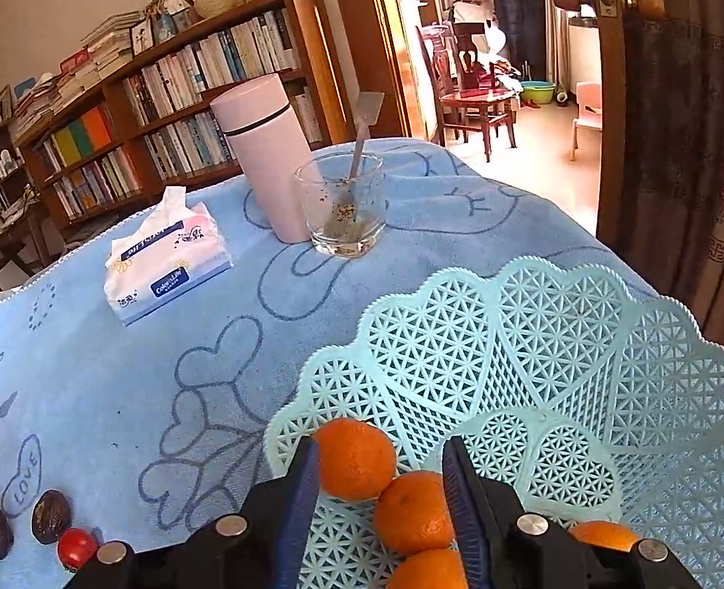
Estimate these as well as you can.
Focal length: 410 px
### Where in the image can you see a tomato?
78,548

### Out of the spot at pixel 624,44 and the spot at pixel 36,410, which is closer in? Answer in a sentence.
Between the spot at pixel 624,44 and the spot at pixel 36,410, the lens is nearest to the spot at pixel 36,410.

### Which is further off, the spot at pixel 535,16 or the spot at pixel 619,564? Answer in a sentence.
Between the spot at pixel 535,16 and the spot at pixel 619,564, the greater distance from the camera belongs to the spot at pixel 535,16.

